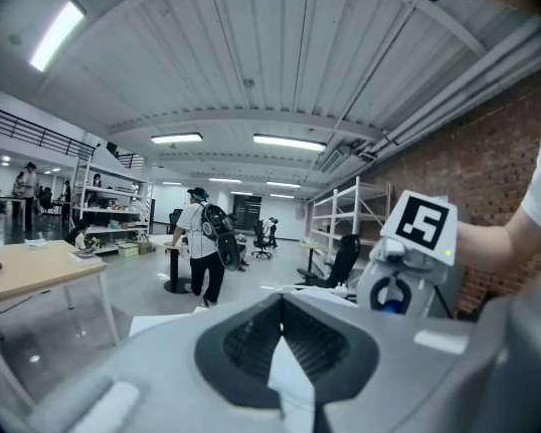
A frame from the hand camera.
Query: Could you check which is nearer to the camera, the spot at pixel (239, 227) or the spot at pixel (226, 157)?
Result: The spot at pixel (226, 157) is closer.
Query: Quick one: depth of the spot at pixel (226, 222)?
Result: Looks like 5.7 ft.
Query: Between the spot at pixel (364, 146) and the spot at pixel (146, 253), which is further from where the shot was taken?
Result: My answer is the spot at pixel (146, 253).
Query: At what distance from the camera does the spot at pixel (353, 97) appear?
Result: Around 4.6 ft.
Query: In this picture, how far from the camera is the spot at pixel (284, 173)?
Result: Maybe 13.7 ft.
Query: The spot at pixel (239, 227) to the spot at pixel (226, 222), how far?
Result: Roughly 9.4 ft in a straight line.
